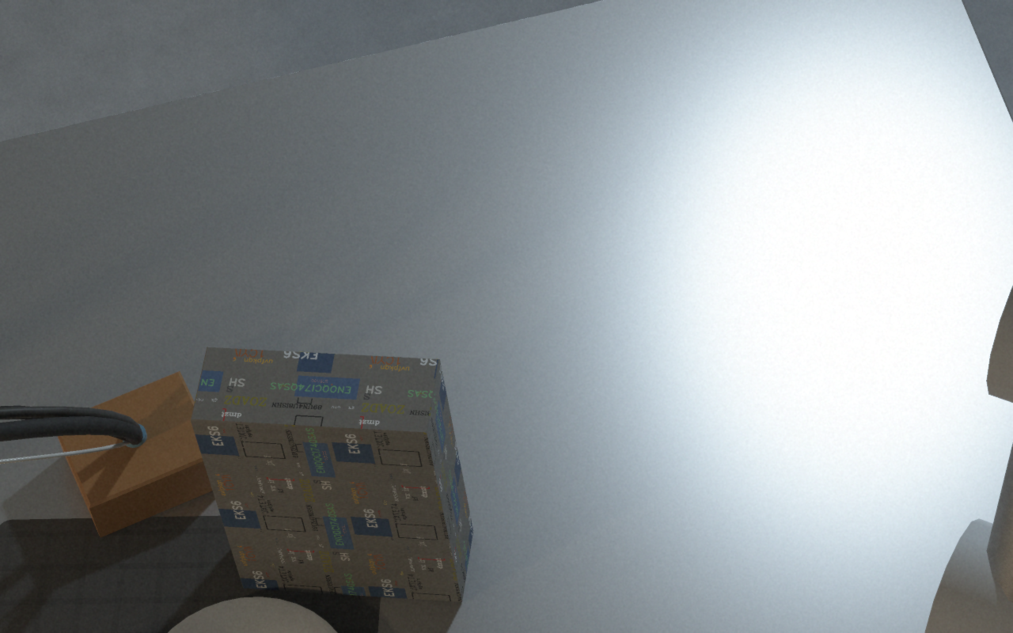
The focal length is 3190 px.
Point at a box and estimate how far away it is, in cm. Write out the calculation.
Location: (335, 472)
Edge pixels: (205, 467), (463, 481)
Span in pixels = √((463 - 205)² + (481 - 467)²) = 258 px
Actual span ≈ 18.9 cm
Depth = focal length × actual span / span in pixels = 3190 × 18.9 / 258 = 233.7 cm
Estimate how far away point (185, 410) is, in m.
2.408
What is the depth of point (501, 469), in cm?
240.4
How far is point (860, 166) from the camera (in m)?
2.539
